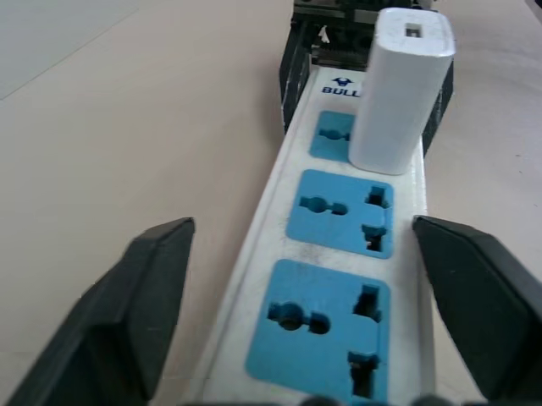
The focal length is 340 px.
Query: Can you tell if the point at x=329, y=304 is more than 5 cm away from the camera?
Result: yes
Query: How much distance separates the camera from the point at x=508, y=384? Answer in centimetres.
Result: Approximately 6.4 cm.
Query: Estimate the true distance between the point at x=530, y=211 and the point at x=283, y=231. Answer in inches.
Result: Approximately 5.3 in.
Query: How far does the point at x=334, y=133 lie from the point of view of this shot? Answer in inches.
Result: I'd estimate 5.4 in.
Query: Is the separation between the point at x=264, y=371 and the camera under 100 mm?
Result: yes
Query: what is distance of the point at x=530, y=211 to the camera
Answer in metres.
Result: Maybe 0.160 m.
